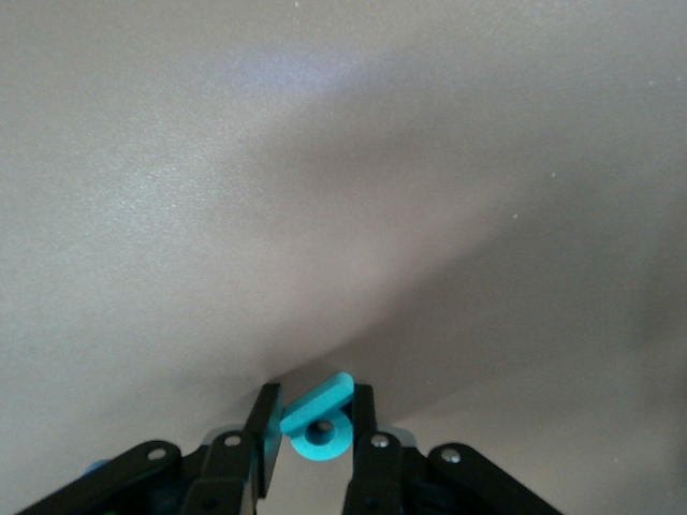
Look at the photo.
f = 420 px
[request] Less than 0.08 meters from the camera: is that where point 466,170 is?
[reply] No
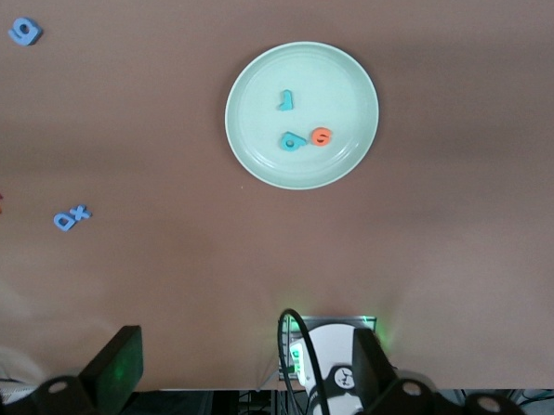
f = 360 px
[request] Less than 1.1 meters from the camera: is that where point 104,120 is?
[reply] Yes
